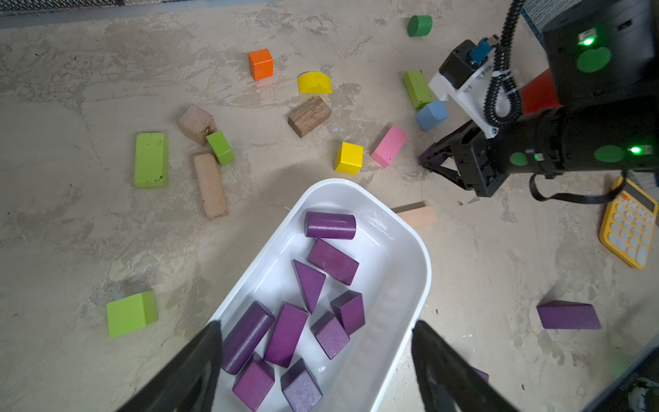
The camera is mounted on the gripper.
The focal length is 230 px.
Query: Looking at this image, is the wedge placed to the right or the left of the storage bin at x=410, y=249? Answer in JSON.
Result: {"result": "left"}
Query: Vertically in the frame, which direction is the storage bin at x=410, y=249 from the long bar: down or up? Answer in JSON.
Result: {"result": "up"}
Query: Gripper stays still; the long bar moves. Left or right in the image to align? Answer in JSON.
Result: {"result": "right"}
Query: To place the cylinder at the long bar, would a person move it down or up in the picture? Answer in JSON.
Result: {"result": "down"}
